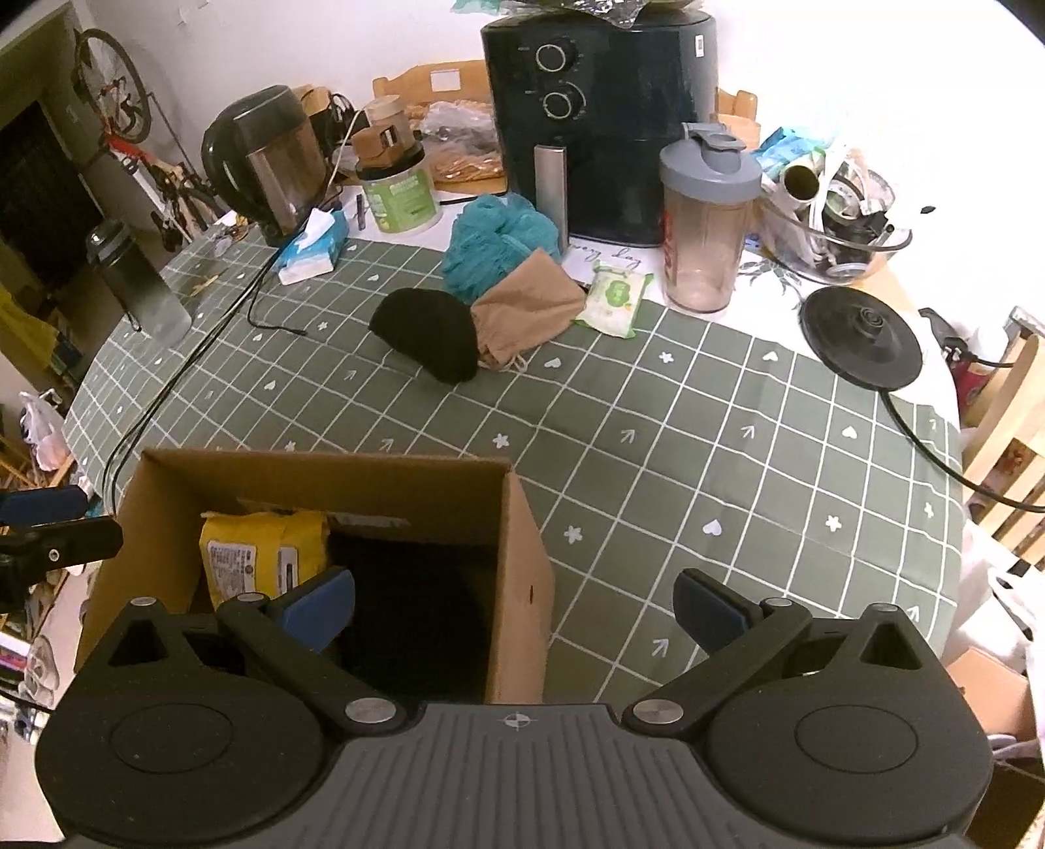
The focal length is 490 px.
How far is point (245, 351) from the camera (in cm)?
53.7
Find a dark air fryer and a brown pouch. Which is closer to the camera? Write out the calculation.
Dark air fryer: pixel (578, 83), depth ~ 36.3 cm
Brown pouch: pixel (535, 302), depth ~ 45.0 cm
Comparison: 36.3 < 45.0
Closer to the camera: dark air fryer
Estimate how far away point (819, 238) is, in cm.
38.6
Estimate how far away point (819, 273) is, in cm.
43.2
